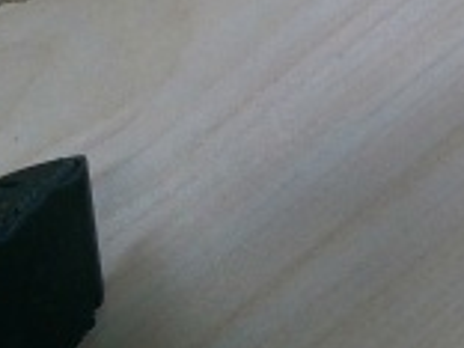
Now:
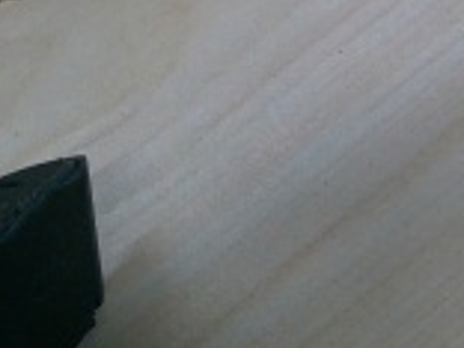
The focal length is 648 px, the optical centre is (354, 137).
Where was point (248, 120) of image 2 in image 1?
[249, 125]
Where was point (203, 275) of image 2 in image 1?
[204, 281]
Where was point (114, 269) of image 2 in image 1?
[114, 273]
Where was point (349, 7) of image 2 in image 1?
[350, 11]
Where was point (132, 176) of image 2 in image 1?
[132, 182]
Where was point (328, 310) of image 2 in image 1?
[329, 317]
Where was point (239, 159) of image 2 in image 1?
[240, 164]
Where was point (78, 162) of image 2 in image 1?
on the gripper
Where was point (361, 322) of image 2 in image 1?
[362, 329]
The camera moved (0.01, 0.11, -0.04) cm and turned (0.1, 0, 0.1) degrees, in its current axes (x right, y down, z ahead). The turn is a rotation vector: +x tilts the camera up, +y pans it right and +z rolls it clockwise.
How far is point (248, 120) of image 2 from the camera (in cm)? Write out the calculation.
Match in image 1: (249, 125)
Lens distortion: small
With the camera's turn undone = (249, 125) rotated by (-0.1, 0, -0.1) degrees = (249, 126)
Shift in y = 126 − 120 = 6 px, too small to triangulate
Estimated depth ≈ 11.1 cm
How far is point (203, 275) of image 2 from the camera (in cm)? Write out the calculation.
Match in image 1: (204, 281)
Lens distortion: small
With the camera's turn undone = (204, 281) rotated by (-0.1, 0, -0.1) degrees = (204, 282)
Shift in y = 282 − 275 = 7 px, too small to triangulate
Estimated depth ≈ 9.9 cm
